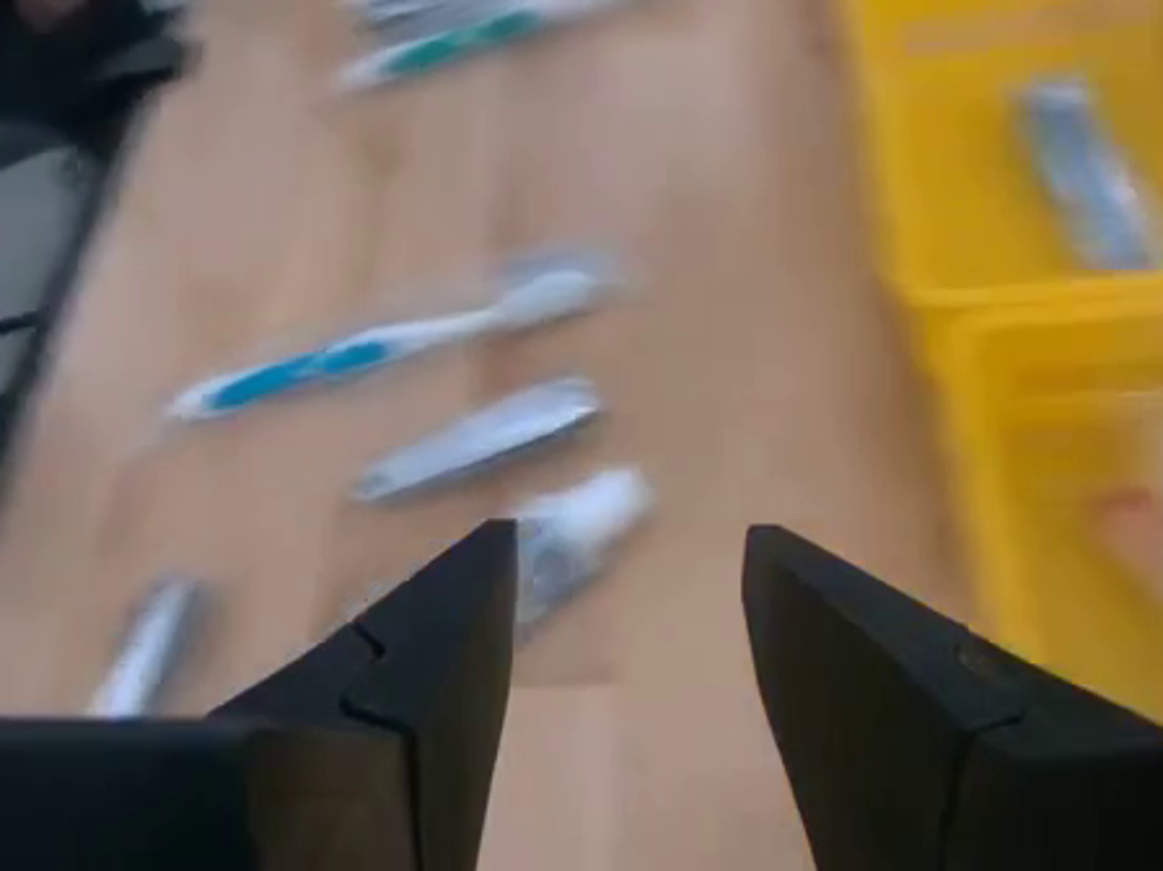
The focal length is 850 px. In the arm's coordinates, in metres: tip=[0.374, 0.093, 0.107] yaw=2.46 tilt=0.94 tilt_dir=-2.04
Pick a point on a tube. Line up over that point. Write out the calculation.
Tube: pixel (1083, 172)
Spot straight below the gripper: (748, 730)
Gap right in the image ≈ 0.115 m
Gap up in the image ≈ 0.147 m
Image right, in the arm's axes = (cos(yaw), sin(yaw)) = (cos(2.46), sin(2.46)) = (-0.777, 0.630)
Image up, in the arm's axes = (-sin(yaw), cos(yaw)) = (-0.630, -0.777)
Move = gap right · image right + gap up · image up = 0.115 · (-0.777, 0.630) + 0.147 · (-0.630, -0.777) = (-0.182, -0.042) m
New position = tip + move = (0.374, 0.093) + (-0.182, -0.042) = (0.192, 0.051) m
Distance to move = √((-0.182)² + (-0.042)²) = 0.187 m
Lined up to begin with (within 0.02 m)? 0.187 ≥ 0.02, so no
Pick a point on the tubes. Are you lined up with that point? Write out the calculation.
Tubes: pixel (480, 436)
Spot straight below the gripper: (748, 730)
Gap right in the image ≈ -0.071 m
Gap up in the image ≈ 0.087 m
Image right, in the arm's axes = (cos(yaw), sin(yaw)) = (cos(2.46), sin(2.46)) = (-0.777, 0.630)
Image up, in the arm's axes = (-sin(yaw), cos(yaw)) = (-0.630, -0.777)
Move = gap right · image right + gap up · image up = -0.071 · (-0.777, 0.630) + 0.087 · (-0.630, -0.777) = (0.000, -0.112) m
New position = tip + move = (0.374, 0.093) + (0.000, -0.112) = (0.374, -0.019) m
Distance to move = √(0.000² + (-0.112)²) = 0.112 m
Lined up (within 0.02 m)? 0.112 ≥ 0.02, so no
